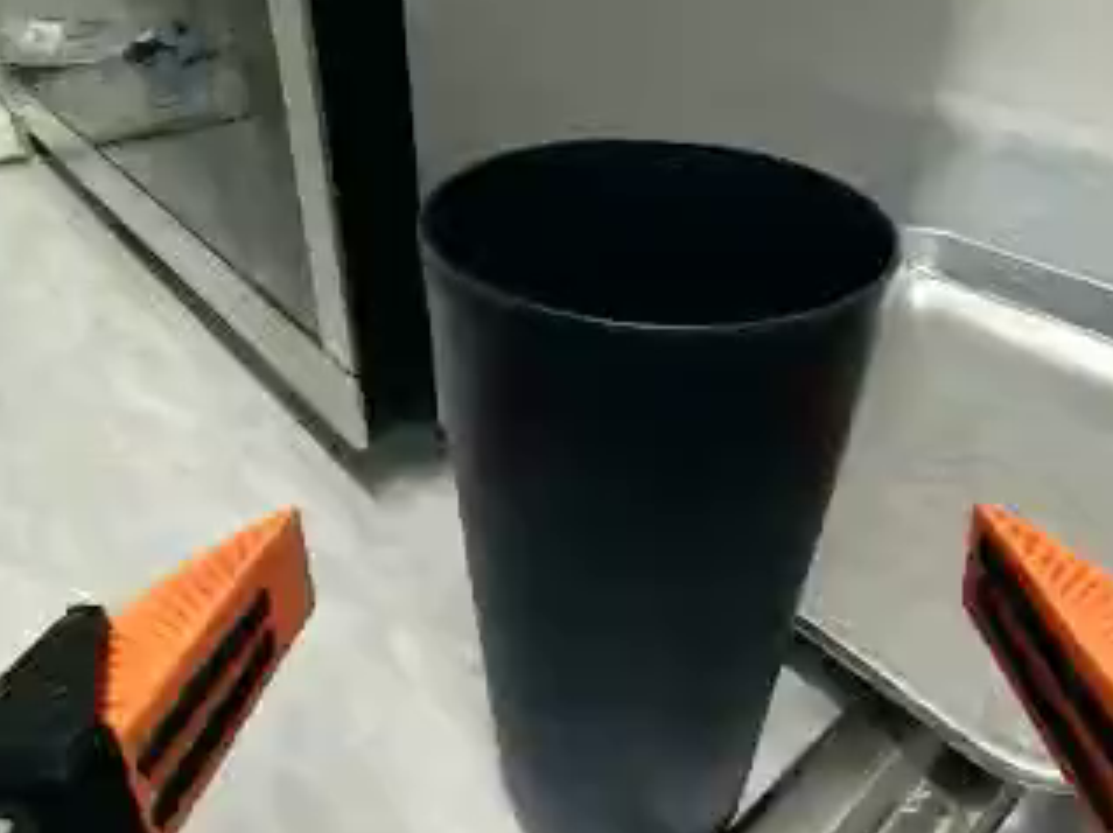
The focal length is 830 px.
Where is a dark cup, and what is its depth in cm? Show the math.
Position in the image: (687, 299)
Opposite edges: (511, 790), (683, 144)
Size in pixels = sqrt((683 - 511)**2 + (790 - 144)**2) = 669 px
Physical size ~ 16.2 cm
Depth = focal length * physical size / size in pixels = 830 * 16.2 / 669 = 20.1 cm
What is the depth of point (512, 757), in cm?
20.1
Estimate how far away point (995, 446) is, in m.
0.37
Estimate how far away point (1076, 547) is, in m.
0.31
